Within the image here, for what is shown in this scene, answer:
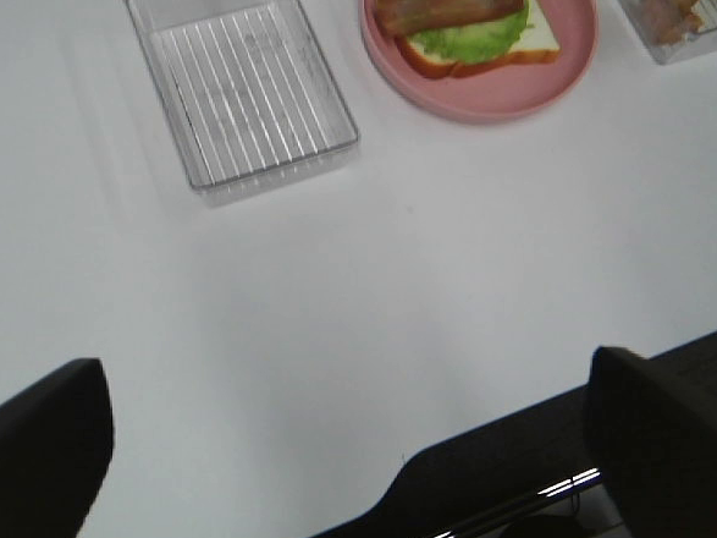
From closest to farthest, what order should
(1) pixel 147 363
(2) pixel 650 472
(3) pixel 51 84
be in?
(2) pixel 650 472
(1) pixel 147 363
(3) pixel 51 84

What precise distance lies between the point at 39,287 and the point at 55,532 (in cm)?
38.8

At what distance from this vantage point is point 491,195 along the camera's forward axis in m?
0.500

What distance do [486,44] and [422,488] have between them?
358 millimetres

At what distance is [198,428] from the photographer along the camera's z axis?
425 mm

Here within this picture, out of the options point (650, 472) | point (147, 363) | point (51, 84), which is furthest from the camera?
point (51, 84)

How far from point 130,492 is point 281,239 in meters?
0.204

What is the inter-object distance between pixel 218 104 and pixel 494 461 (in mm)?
352

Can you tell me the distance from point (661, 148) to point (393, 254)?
259mm

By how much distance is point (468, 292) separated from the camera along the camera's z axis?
0.475 metres

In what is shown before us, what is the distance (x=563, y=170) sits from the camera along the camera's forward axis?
0.514 meters

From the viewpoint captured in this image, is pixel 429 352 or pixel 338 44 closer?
pixel 429 352

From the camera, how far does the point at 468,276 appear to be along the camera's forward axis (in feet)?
1.569

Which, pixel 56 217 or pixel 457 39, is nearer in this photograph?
pixel 56 217

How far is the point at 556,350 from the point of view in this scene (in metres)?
0.469

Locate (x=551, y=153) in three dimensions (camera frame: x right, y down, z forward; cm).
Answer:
(16.5, -9.9, 51.7)

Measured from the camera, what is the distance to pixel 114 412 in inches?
16.64

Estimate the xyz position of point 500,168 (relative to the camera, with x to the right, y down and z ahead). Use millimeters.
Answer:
(120, -85, 509)

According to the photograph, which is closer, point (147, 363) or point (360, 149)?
point (147, 363)

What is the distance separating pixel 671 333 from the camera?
0.483 m

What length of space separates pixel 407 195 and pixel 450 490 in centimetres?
22.4

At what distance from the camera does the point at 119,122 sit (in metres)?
0.484

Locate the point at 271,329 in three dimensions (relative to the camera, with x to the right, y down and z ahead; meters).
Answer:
(-0.065, 0.045, 0.450)
